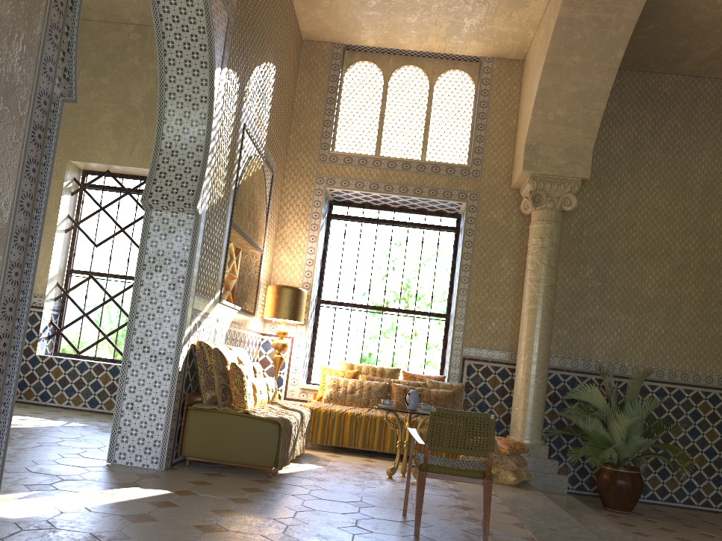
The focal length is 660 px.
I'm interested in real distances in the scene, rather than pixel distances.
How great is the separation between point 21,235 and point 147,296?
144 inches

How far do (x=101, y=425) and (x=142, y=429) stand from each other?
3783 mm

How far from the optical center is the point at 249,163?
1034 cm

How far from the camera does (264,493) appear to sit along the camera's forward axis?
23.3 ft

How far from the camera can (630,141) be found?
13.2 metres

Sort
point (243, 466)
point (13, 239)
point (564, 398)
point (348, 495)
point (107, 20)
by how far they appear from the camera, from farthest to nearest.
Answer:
point (107, 20)
point (564, 398)
point (243, 466)
point (348, 495)
point (13, 239)

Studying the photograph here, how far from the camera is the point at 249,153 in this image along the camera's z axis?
10342 millimetres

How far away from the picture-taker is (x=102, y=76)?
45.5ft

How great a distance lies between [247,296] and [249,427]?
3.98 metres

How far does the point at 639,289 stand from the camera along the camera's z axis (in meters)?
12.7

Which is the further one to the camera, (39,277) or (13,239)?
(39,277)

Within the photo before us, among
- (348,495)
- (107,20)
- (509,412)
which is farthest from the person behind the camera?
(107,20)

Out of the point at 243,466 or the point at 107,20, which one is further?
the point at 107,20

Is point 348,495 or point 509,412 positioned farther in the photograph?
point 509,412

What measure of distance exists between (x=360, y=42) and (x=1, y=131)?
1041 centimetres

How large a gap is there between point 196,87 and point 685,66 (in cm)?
966

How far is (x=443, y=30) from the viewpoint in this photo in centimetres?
1279

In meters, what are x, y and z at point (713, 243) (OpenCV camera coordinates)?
(6.77, -0.51, 12.81)

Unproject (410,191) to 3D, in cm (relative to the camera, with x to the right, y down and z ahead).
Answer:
(97, -156, 1321)

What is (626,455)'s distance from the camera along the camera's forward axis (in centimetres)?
1106

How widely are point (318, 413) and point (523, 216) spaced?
18.1 ft

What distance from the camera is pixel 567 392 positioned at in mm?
11429

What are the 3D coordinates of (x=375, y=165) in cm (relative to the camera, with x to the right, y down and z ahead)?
(30, -209, 1332)
